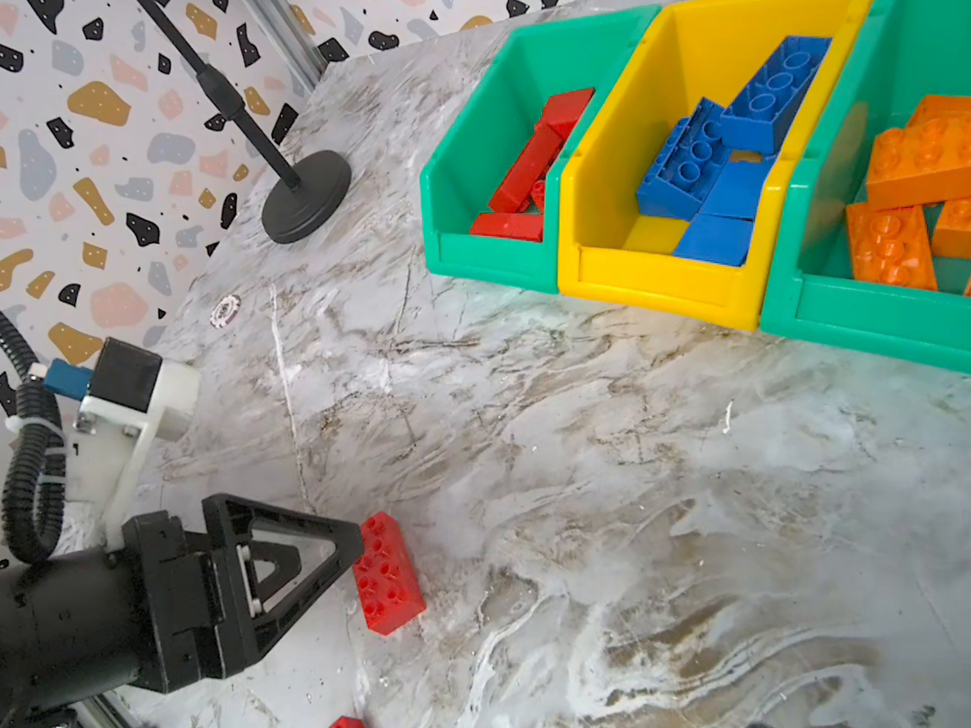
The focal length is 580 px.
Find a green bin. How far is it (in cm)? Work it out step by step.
Pixel: (557, 58)
Edge pixels: (473, 279), (566, 20)
Apparent span = sqrt((566 - 473)^2 + (279 - 20)^2) = 275 px
True span: about 18.6 cm
Depth = focal length * true span / apparent span = 580 * 18.6 / 275 = 39.2 cm
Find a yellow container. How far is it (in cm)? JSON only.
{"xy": [712, 40], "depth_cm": 36.2}
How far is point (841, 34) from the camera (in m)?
0.291
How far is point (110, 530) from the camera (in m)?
0.256
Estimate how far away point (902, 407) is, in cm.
27.4
